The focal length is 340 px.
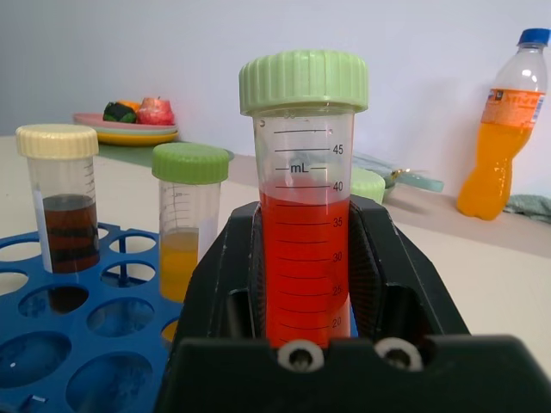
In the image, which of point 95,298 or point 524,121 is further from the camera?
point 524,121

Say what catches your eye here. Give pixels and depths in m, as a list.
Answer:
- green-capped red test tube (305,232): 0.086 m

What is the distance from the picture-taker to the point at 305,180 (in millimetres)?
84

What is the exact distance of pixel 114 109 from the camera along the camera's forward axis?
0.681 meters

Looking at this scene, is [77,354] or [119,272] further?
[119,272]

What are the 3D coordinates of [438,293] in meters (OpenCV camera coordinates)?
(0.032, 0.017, 0.064)

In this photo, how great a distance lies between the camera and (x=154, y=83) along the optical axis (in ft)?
2.373

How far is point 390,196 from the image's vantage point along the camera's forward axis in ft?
1.704

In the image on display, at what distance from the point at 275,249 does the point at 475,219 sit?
0.471 meters

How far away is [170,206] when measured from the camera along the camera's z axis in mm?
151

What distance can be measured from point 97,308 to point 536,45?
1.806 ft

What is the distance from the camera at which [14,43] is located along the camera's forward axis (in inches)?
32.75

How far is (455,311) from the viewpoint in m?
0.063

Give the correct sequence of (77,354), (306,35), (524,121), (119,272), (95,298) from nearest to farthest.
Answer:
1. (77,354)
2. (95,298)
3. (119,272)
4. (524,121)
5. (306,35)

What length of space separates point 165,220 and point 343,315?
0.307 ft

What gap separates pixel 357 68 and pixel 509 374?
0.067m

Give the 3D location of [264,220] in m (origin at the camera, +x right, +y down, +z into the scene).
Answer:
(-0.002, 0.004, 0.092)

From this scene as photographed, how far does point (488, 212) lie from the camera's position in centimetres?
46.6
